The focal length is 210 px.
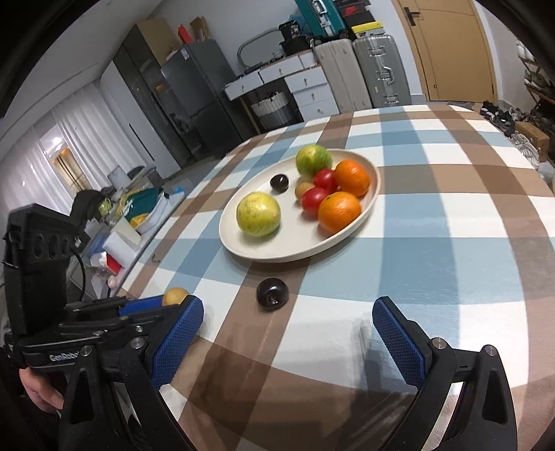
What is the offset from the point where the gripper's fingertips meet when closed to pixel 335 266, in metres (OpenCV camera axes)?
(0.038, -0.015, 0.041)

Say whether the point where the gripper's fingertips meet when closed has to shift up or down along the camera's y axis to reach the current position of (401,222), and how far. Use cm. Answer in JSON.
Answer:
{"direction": "up", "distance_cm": 5.2}

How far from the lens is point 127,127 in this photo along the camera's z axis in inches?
86.34

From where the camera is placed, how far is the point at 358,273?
0.157 metres

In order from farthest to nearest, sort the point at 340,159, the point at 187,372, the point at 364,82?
the point at 364,82 > the point at 340,159 > the point at 187,372

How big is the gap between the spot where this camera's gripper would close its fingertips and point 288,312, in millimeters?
35

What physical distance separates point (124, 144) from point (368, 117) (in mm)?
3502

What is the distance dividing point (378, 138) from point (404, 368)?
341 millimetres

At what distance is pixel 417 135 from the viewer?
26.8cm

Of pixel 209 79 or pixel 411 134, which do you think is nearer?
pixel 411 134

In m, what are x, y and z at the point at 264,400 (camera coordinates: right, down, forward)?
(-0.016, 0.108, 0.113)

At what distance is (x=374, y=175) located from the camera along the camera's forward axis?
198 mm

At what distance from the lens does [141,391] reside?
0.040 m

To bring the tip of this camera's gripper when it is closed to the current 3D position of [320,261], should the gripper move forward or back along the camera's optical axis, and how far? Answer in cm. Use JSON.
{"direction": "forward", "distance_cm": 5.0}

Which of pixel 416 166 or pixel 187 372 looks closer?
pixel 187 372

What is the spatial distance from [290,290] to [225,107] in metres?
2.185

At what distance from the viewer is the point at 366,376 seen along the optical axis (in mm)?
103

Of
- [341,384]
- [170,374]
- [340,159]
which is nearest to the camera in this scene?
[170,374]

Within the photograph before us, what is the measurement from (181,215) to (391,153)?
0.409 meters

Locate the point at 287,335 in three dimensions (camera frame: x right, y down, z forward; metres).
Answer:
(0.000, 0.069, 0.144)

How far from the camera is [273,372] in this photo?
0.417 ft

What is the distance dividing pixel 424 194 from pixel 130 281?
47.3cm

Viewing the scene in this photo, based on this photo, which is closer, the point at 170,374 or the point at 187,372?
the point at 170,374

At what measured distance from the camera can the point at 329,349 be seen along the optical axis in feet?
0.412

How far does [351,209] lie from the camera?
166 millimetres

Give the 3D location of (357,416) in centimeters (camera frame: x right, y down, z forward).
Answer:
(4.0, 10.2, 8.7)

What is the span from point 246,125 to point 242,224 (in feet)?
7.268
